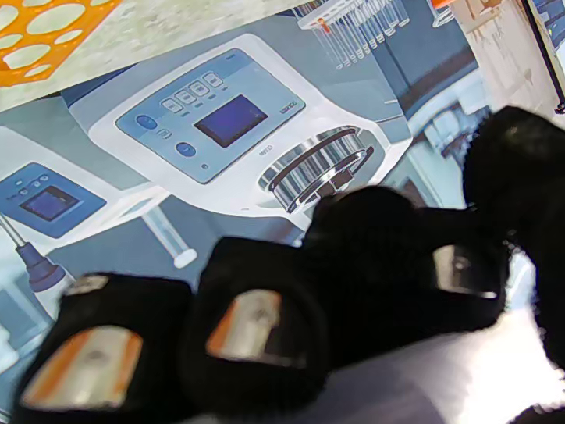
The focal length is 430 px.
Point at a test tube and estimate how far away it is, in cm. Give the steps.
Location: (183, 254)
Edges: (151, 209), (188, 263)
Span in pixels = sqrt((188 - 151)**2 + (263 - 209)**2) = 65 px
True span ~ 9.9 cm
Depth = focal length * true span / span in pixels = 430 * 9.9 / 65 = 65.5 cm
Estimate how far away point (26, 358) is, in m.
0.52
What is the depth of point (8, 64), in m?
0.23
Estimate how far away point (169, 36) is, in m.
0.49
